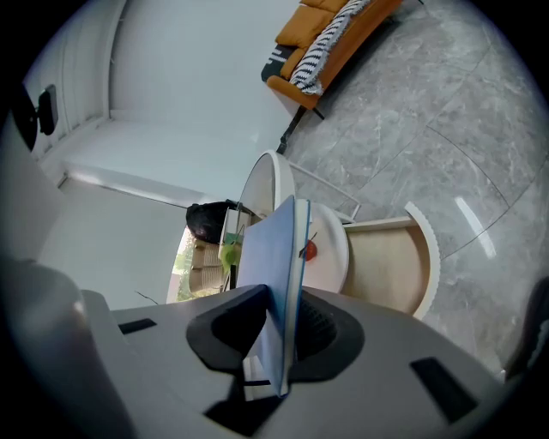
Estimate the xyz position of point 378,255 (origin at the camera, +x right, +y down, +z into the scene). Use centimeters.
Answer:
(31.4, 11.0, 33.7)

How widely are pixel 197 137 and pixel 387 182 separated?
190.4 cm

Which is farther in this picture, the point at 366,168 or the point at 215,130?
the point at 215,130

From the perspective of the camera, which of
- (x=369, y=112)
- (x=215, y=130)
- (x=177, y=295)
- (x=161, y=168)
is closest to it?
(x=369, y=112)

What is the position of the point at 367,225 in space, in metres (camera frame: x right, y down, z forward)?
(0.255, 0.015, 0.326)

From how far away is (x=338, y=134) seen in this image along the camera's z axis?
2.474 feet

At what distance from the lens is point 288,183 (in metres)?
0.185

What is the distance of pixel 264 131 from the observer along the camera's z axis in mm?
1553

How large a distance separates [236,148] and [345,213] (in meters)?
1.546

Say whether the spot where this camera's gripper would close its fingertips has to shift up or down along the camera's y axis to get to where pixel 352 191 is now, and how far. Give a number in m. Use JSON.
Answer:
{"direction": "up", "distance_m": 0.194}

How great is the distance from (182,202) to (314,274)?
3.916 ft

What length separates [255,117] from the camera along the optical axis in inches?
54.48

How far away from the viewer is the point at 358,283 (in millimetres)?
365

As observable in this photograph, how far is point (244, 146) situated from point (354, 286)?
1.931m

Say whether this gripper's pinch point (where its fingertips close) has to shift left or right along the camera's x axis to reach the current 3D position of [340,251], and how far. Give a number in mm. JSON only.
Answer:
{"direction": "right", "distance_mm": 188}

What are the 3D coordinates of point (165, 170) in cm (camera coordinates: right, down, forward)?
(-96.3, -42.7, 87.0)

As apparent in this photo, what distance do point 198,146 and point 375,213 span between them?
171.8cm

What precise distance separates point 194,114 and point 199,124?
0.154 meters

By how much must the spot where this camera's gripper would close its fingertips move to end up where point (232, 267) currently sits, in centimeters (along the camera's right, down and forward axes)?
(-12.4, 8.3, 24.1)

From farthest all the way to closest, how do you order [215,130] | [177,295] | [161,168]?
[215,130], [161,168], [177,295]

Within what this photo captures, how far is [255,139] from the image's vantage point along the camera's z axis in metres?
1.620

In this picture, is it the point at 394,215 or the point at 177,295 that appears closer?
the point at 394,215

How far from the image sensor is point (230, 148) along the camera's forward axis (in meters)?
1.461

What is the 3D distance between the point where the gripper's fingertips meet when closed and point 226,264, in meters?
0.293

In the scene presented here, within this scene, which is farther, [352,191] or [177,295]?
[177,295]

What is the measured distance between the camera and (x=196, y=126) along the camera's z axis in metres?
1.337

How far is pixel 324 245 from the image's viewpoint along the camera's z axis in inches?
16.31
